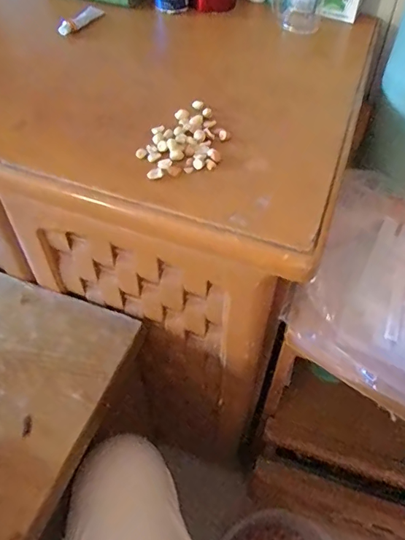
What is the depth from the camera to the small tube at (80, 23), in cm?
61.4
